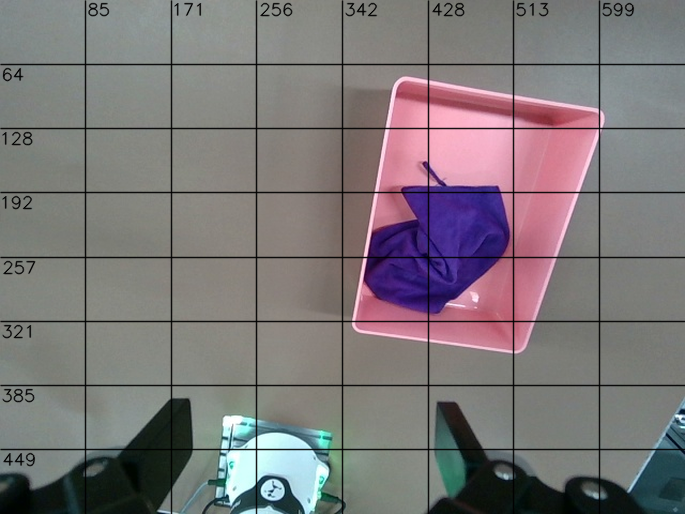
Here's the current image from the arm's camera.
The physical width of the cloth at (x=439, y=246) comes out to 7.5 inches.
